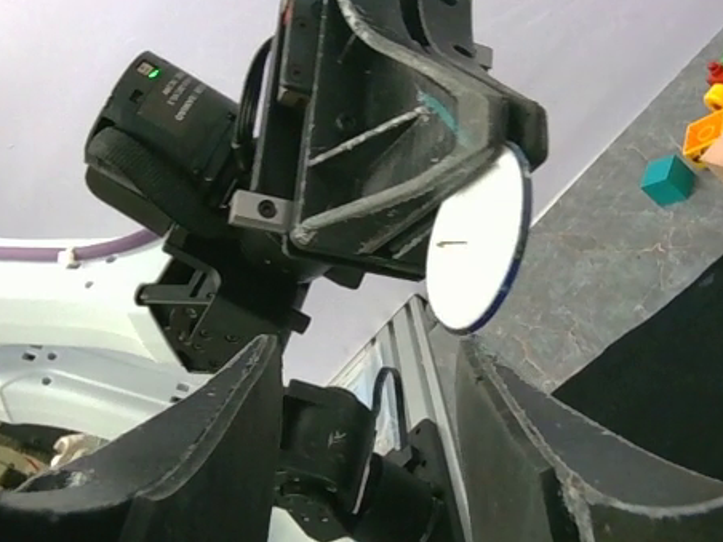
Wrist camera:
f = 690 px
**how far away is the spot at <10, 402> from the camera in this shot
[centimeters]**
45.6 centimeters.

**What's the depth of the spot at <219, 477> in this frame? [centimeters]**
8.6 centimeters.

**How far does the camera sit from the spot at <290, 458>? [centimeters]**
44.1 centimeters.

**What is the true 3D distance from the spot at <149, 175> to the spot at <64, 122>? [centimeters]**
44.8 centimeters.

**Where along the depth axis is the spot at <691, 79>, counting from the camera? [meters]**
0.589 meters.

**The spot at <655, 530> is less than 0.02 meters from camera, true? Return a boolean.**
False

